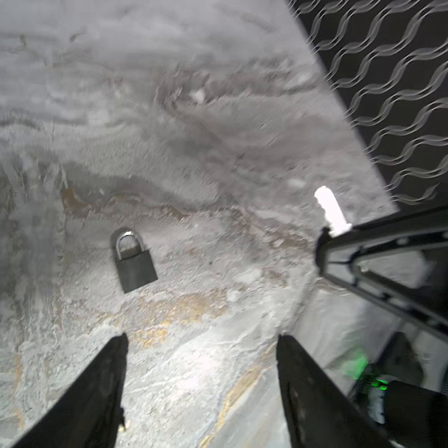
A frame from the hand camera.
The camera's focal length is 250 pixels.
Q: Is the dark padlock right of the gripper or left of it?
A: Left
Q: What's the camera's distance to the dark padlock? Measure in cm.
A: 23.2 centimeters
